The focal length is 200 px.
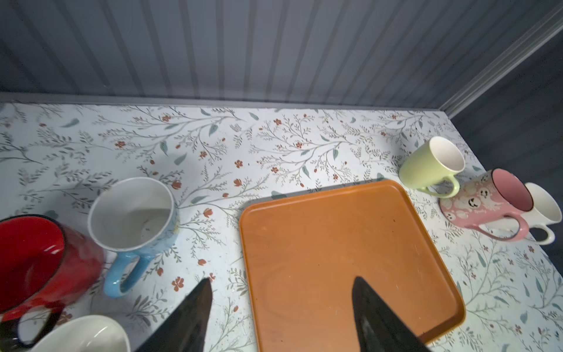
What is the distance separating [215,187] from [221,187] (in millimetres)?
11

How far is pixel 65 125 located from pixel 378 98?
0.732m

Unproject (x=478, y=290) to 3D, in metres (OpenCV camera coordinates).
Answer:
(0.395, 0.215, 0.393)

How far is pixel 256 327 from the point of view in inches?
10.83

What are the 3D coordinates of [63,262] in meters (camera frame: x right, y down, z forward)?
(-0.222, 0.082, 0.201)

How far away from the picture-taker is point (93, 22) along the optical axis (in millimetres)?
318

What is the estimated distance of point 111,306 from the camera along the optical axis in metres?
0.257

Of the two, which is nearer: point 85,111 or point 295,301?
point 295,301

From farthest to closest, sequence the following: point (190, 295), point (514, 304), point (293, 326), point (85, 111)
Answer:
1. point (514, 304)
2. point (85, 111)
3. point (293, 326)
4. point (190, 295)

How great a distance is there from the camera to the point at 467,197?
412 mm

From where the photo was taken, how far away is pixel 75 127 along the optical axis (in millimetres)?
352

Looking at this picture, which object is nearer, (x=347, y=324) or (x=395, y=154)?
(x=347, y=324)

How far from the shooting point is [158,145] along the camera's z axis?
0.374 meters

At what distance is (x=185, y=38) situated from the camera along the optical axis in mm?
362

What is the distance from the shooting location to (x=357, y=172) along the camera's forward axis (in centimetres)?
45.9

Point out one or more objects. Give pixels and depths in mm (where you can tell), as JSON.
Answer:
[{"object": "blue-handled mug", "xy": [134, 213], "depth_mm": 276}, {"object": "red mug", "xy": [45, 259]}]

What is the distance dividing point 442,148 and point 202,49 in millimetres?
538

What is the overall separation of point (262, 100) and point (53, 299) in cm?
47.5
